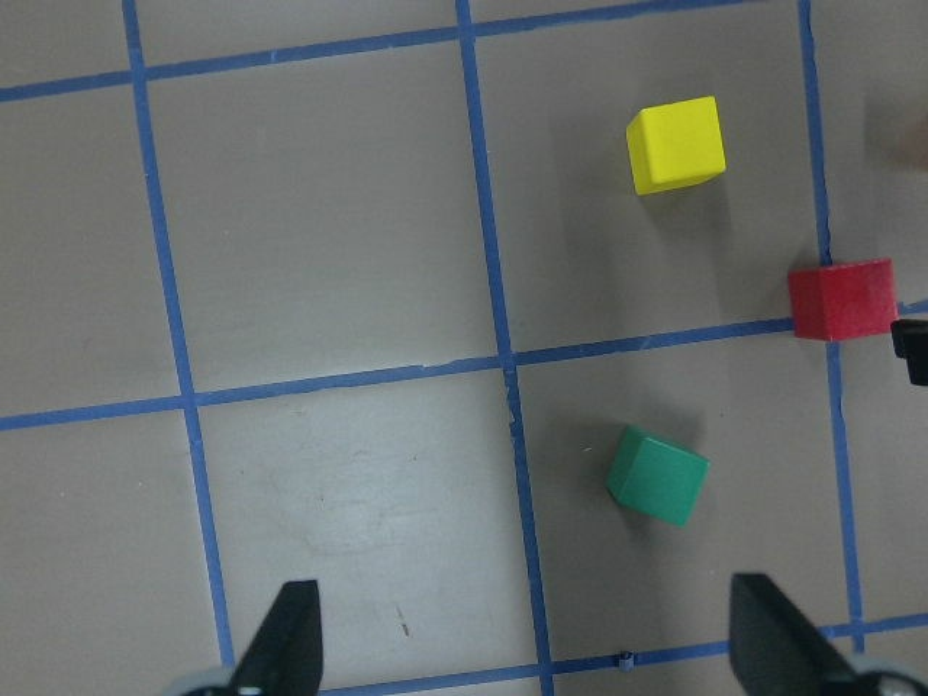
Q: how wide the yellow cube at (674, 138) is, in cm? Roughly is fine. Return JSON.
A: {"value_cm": 6}
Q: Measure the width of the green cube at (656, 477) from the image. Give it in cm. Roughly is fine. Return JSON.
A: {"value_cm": 6}
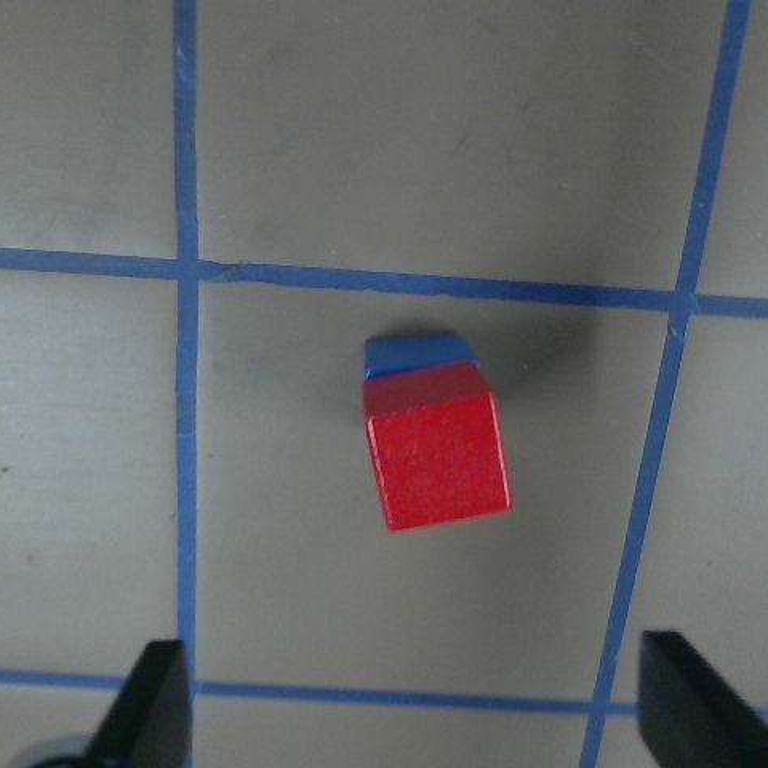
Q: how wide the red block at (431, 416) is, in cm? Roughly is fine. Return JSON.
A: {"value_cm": 5}
